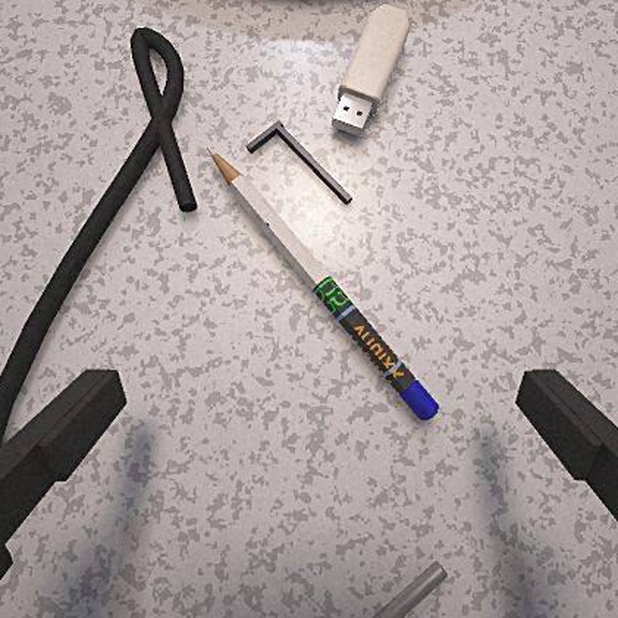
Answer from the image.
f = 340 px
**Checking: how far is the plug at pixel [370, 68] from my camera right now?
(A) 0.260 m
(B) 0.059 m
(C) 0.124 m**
C

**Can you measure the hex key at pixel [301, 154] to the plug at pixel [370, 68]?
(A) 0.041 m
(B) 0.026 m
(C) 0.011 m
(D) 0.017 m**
A

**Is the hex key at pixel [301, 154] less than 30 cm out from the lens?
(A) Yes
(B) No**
A

